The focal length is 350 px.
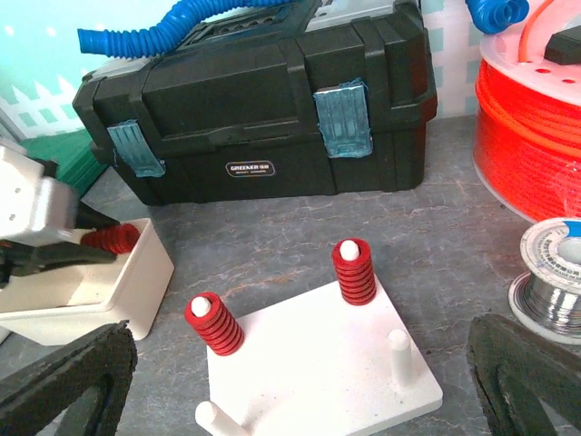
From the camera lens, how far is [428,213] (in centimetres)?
36.1

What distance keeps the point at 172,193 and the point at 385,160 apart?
28.4 centimetres

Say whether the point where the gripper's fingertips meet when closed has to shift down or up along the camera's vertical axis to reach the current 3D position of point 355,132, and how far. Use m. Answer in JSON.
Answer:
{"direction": "up", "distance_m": 0.112}

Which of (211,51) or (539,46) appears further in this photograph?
(211,51)

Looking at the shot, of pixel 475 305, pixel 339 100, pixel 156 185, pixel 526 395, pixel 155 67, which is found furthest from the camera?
pixel 156 185

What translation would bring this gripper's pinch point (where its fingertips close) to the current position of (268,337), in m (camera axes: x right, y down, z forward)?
(-0.017, 0.067, 0.195)

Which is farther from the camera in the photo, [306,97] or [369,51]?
[306,97]

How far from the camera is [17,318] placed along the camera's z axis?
31.7cm

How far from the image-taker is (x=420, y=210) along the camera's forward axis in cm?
36.6

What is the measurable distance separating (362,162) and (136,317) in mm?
268

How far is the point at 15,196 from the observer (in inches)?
9.14

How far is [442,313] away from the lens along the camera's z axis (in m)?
0.28

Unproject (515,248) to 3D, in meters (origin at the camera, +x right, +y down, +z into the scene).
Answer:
(0.198, 0.028, 0.304)

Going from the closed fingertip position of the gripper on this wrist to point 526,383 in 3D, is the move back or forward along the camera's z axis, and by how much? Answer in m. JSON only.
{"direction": "back", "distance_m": 0.024}

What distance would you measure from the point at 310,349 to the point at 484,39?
0.32m

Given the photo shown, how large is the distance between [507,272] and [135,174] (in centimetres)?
42.7

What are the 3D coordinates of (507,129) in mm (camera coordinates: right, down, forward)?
(188, -74, 298)

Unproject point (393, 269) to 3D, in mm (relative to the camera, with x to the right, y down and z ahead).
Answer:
(97, 49, 324)

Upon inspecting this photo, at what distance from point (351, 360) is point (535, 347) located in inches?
8.13

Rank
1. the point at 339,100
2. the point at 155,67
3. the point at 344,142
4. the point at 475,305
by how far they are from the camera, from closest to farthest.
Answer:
the point at 475,305 < the point at 339,100 < the point at 344,142 < the point at 155,67

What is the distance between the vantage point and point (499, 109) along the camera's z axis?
0.993ft

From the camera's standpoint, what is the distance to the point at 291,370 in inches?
10.45

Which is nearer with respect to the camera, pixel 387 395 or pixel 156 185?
pixel 387 395

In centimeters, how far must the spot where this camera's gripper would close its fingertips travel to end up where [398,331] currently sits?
13.1

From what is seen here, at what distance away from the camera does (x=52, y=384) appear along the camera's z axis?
0.217 ft

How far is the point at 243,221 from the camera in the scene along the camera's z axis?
1.420 ft

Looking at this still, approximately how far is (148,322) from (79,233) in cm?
11.3
